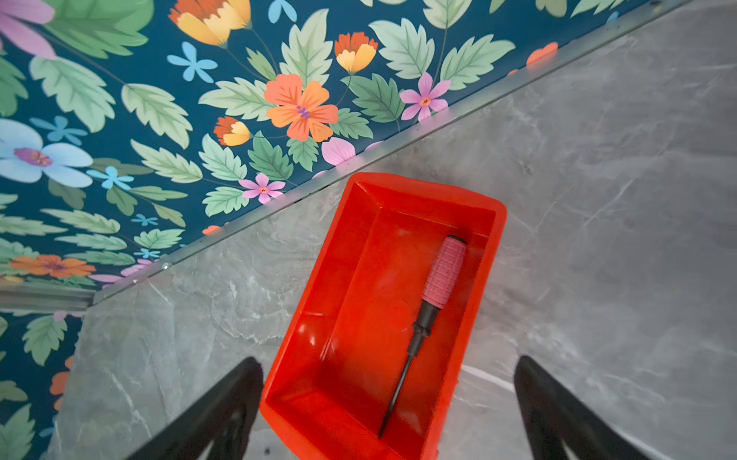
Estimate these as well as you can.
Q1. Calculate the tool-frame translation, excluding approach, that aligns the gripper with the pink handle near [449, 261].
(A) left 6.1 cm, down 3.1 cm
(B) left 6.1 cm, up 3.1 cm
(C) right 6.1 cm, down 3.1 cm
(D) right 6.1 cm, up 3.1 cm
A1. C

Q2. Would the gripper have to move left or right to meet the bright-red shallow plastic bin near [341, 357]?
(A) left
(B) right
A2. A

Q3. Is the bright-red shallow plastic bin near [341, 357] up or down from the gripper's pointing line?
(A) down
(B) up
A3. A

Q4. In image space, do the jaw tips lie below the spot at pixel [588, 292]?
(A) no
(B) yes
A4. B

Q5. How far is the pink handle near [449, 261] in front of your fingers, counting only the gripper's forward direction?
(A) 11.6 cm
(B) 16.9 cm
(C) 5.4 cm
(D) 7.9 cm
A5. A

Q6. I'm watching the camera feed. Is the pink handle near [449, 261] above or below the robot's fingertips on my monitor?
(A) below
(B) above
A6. B

